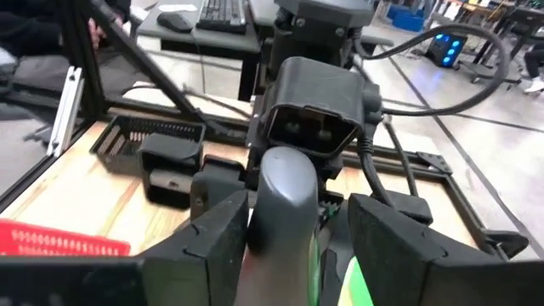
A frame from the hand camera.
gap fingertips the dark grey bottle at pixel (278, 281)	3.0 centimeters
